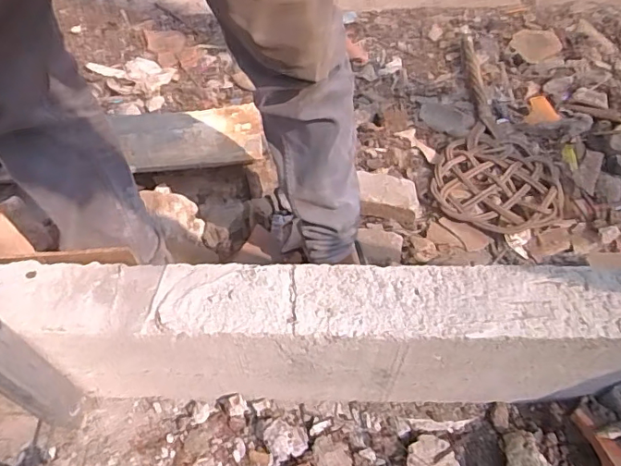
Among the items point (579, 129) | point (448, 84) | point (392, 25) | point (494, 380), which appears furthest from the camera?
point (392, 25)

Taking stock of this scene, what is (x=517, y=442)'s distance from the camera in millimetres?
507

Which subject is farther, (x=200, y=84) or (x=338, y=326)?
(x=200, y=84)

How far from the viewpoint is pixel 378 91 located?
1170 mm

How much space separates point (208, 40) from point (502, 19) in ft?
2.480

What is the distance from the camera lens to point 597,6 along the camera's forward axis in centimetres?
136.1

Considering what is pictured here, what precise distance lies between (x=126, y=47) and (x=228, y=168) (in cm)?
53.2

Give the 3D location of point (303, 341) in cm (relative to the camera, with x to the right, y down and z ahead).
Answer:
(-0.6, 9.2, 44.4)

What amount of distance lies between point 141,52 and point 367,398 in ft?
3.461

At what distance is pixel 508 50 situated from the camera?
1226 millimetres

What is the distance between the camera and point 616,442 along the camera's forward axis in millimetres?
484

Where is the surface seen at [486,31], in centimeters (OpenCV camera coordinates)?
(43.4, -49.5, 128.5)

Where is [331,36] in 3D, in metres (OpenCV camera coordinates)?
(0.022, -0.205, 0.546)

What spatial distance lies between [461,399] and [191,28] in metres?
1.175

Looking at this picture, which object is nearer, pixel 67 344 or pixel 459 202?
pixel 67 344

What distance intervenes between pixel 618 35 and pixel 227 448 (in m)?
1.281

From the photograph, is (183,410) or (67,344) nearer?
(67,344)

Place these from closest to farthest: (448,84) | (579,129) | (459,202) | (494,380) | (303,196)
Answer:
(494,380)
(303,196)
(459,202)
(579,129)
(448,84)

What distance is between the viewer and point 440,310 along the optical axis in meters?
0.448

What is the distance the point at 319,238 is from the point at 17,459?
1.480ft

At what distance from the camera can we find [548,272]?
46.4cm

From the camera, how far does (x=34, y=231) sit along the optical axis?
0.839 m

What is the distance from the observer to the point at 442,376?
19.71 inches
